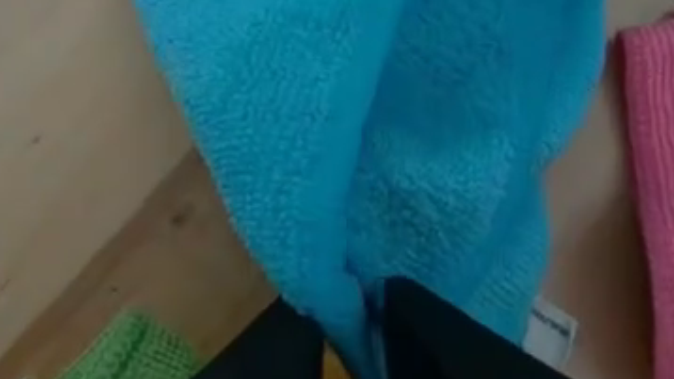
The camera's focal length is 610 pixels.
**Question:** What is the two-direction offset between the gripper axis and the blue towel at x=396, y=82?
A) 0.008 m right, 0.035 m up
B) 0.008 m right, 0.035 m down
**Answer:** A

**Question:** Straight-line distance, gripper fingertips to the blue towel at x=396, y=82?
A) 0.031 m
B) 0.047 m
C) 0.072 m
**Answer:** B

